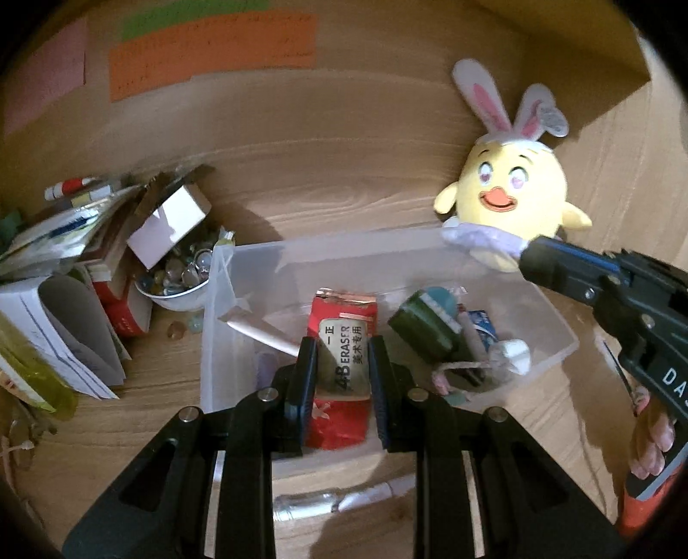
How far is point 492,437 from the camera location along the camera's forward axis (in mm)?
54

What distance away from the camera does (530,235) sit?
0.781 feet

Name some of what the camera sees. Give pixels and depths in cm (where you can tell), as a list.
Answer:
- eraser (346, 359): 11.5 cm
- clear bin (224, 310)

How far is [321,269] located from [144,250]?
0.16 meters

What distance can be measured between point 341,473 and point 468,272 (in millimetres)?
240

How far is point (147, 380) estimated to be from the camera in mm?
173

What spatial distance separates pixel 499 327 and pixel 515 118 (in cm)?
28.5

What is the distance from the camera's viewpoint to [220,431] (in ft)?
0.21

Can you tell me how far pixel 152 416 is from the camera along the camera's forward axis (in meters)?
0.15

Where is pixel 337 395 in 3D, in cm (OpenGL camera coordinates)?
(-0.3, -5.1, -10.6)

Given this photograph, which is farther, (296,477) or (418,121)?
(418,121)

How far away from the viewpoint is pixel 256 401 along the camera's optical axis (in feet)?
0.24

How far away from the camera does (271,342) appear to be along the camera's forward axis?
154mm

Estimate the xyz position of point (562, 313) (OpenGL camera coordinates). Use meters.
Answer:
(0.293, -0.047, -0.263)

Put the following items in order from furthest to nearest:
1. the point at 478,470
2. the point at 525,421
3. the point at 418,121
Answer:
the point at 418,121 → the point at 525,421 → the point at 478,470

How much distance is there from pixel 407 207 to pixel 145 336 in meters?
0.36

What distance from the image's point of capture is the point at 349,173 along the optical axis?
0.954 feet

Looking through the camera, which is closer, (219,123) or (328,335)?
(328,335)
